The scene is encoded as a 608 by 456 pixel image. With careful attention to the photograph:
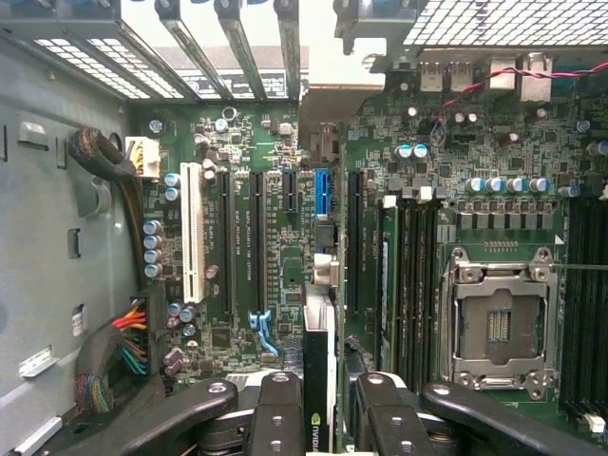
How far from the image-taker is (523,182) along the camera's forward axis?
0.773ft

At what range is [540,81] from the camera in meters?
0.204

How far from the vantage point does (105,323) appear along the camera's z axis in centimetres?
19.7

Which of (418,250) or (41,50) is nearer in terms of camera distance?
(41,50)

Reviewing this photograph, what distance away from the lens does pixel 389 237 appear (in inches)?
8.53

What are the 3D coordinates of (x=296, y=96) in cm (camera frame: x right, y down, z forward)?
(-0.4, -8.2, 22.6)

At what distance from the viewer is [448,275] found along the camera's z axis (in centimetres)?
23.2

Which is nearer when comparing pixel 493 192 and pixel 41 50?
pixel 41 50

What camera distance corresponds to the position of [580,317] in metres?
0.243

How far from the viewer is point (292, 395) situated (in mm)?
99

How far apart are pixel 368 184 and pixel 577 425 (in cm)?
20.6

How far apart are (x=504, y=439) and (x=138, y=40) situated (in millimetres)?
175

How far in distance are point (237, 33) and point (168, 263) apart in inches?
6.01

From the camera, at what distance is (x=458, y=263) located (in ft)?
0.789

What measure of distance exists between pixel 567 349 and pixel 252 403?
240mm

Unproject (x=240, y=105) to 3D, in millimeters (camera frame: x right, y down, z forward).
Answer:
(-39, -80, 236)

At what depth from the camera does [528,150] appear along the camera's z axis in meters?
0.236

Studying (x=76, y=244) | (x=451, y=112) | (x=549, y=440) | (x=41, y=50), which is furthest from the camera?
(x=451, y=112)

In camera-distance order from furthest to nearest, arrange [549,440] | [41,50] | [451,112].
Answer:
[451,112] → [41,50] → [549,440]

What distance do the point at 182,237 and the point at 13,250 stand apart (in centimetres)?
9.4

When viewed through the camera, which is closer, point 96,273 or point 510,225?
point 96,273

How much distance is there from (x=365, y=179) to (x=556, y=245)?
5.21 inches

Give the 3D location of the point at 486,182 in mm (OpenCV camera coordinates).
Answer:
(116, -31, 235)
